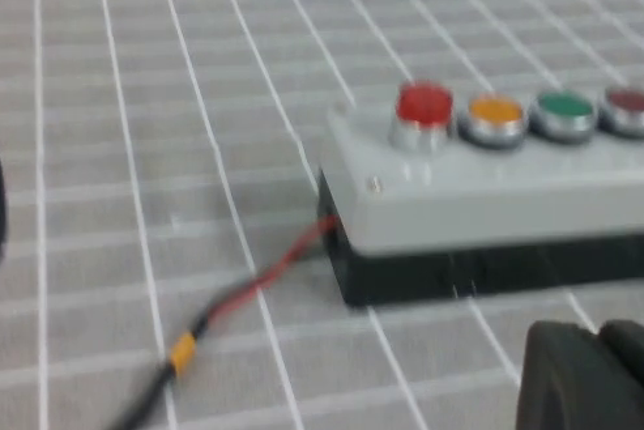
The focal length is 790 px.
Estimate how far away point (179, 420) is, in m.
0.317
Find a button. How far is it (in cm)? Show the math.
Pixel: (562, 115)
Edges: (531, 116), (596, 116)
Size in the image = 596 − 531 = 65 px
Real size ≈ 2.8 cm
Depth = focal length × real size ÷ size in the image = 790 × 2.8 ÷ 65 = 34.0 cm
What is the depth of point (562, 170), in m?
0.342
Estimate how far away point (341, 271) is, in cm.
36.6
